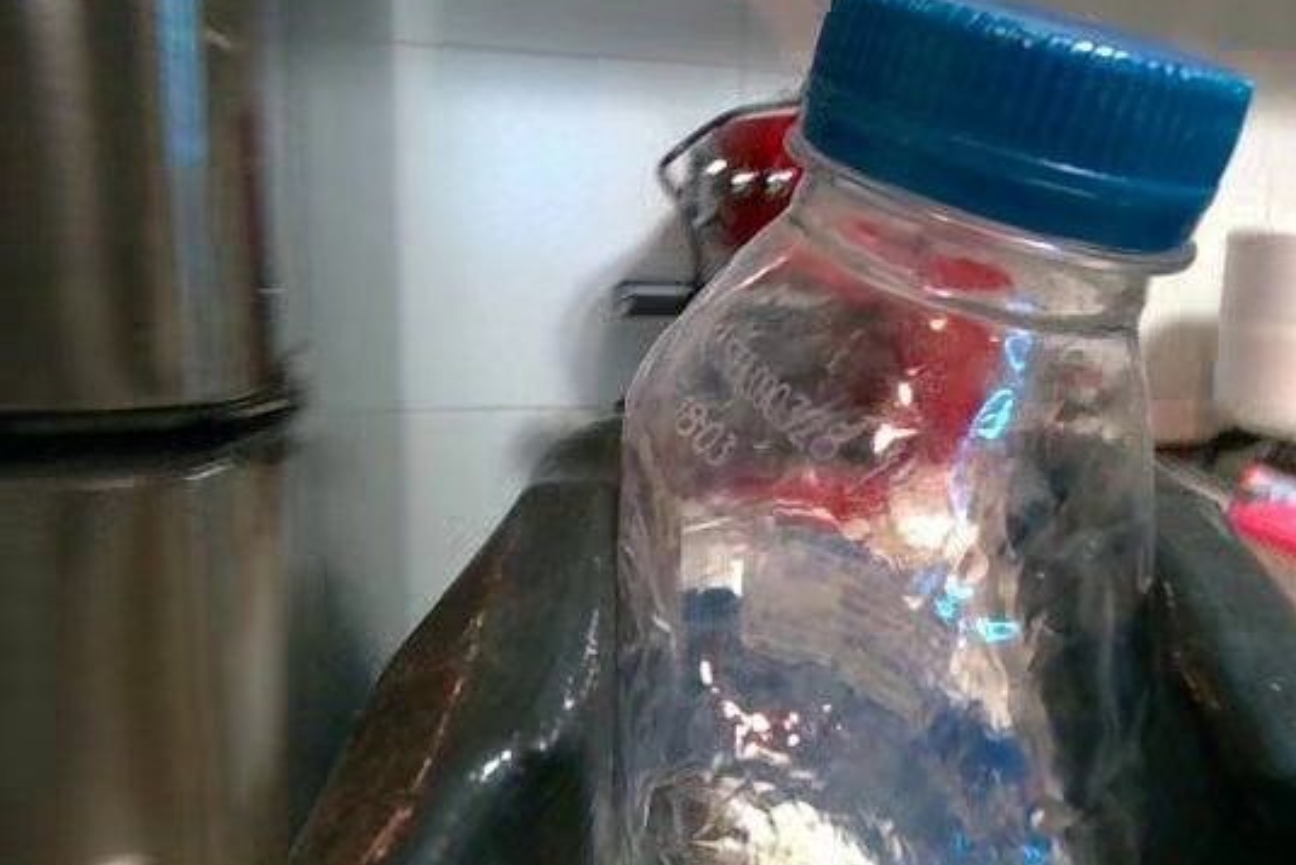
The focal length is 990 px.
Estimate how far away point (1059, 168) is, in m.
0.063
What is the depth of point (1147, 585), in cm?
7.2
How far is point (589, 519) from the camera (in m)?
0.076
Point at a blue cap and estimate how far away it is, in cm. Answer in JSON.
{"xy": [1018, 102], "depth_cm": 6.1}
